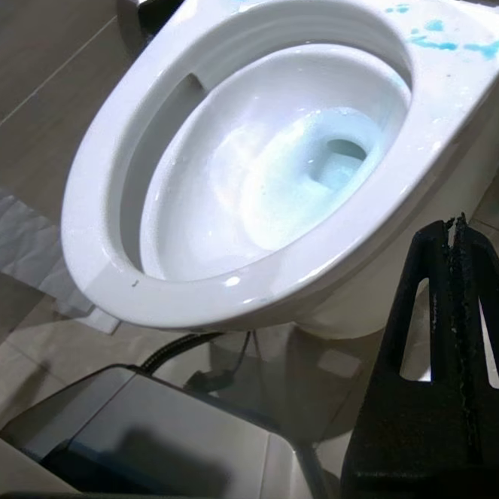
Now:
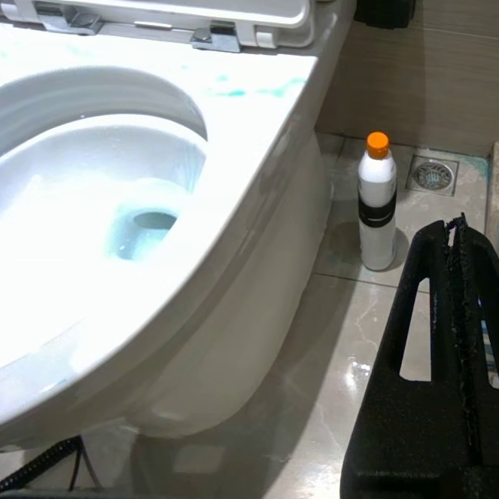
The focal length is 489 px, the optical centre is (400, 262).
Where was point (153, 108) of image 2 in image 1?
[366, 44]
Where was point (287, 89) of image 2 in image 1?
[498, 48]
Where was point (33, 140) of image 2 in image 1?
[261, 59]
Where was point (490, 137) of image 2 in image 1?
out of view
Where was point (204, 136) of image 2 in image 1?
[408, 83]
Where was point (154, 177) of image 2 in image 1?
[352, 108]
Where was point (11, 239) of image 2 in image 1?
[232, 147]
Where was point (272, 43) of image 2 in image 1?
out of view
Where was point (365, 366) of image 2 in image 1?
out of view
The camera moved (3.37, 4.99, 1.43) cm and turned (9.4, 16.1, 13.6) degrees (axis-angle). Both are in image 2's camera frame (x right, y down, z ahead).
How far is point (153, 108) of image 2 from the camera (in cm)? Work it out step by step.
Same point in image 1: (366, 44)
Lens distortion: small
Without the rotation = (366, 44) rotated by (-9.4, -16.1, -13.6) degrees = (185, 152)
Parallax in y = 152 − 108 = 44 px
Pixels from centre = 152 − 262 = -110 px
Depth = (focal length × move down − pixels from centre × move ahead) ÷ parallax = (489 × 4.99 − (-110) × 1.43) ÷ 44 = (2440.11 − (-157.3)) ÷ 44 = 2597.41 ÷ 44 = 59.0 cm
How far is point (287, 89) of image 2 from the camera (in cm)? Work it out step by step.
Same point in image 1: (498, 48)
Lens distortion: small
Without the rotation = (498, 48) rotated by (-9.4, -16.1, -13.6) degrees = (318, 138)
Parallax in y = 138 − 89 = 49 px
Pixels from centre = 138 − 262 = -124 px
Depth = (focal length × move down − pixels from centre × move ahead) ÷ parallax = (489 × 4.99 − (-124) × 1.43) ÷ 49 = (2440.11 − (-177.32)) ÷ 49 = 2617.43 ÷ 49 = 53.4 cm
